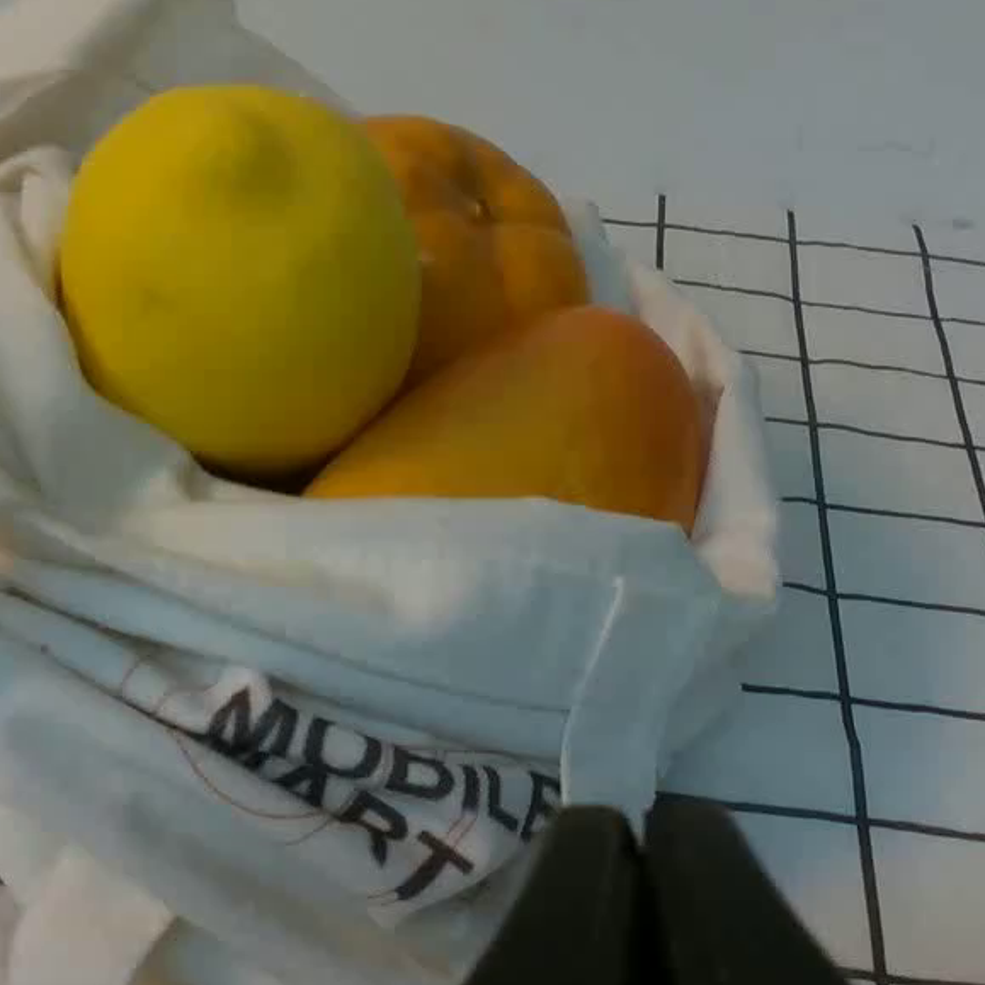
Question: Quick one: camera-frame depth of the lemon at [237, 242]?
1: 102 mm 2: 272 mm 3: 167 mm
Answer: 2

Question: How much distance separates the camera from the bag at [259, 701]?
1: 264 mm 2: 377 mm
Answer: 1

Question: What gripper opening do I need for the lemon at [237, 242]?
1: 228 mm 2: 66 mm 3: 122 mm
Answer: 2

